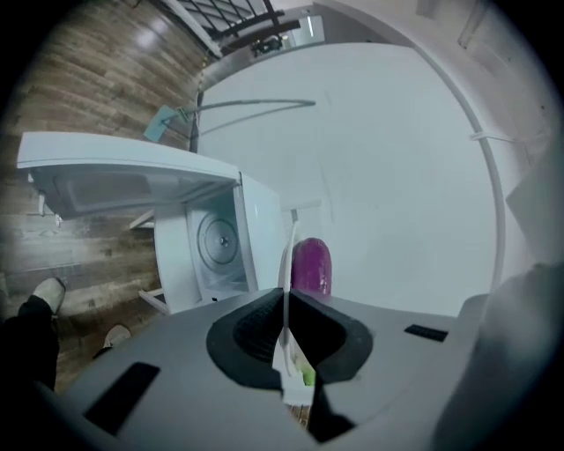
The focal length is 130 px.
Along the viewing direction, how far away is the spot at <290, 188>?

61.2 cm

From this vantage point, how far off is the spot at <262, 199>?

39.8 cm

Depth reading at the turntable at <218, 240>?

46.0 cm

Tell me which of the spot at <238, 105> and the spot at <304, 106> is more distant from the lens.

The spot at <238, 105>

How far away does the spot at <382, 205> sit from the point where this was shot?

51.0 cm

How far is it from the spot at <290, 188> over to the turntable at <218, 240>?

38.8 cm

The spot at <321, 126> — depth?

56.8 cm

